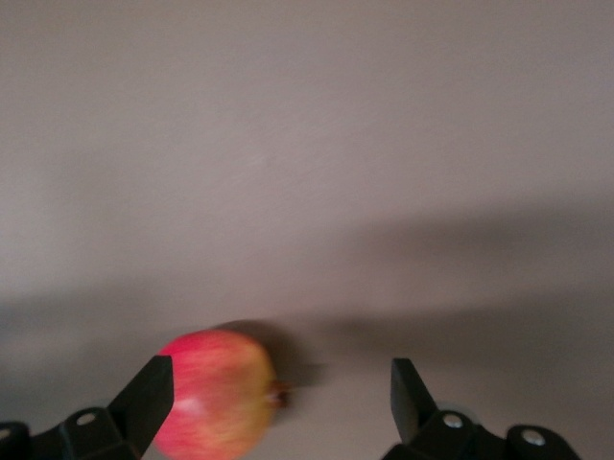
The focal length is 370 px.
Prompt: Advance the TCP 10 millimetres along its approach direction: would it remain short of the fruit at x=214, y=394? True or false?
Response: True

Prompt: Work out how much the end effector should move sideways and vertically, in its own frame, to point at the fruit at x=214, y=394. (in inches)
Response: Shift 1.5 inches left and 1.1 inches down.

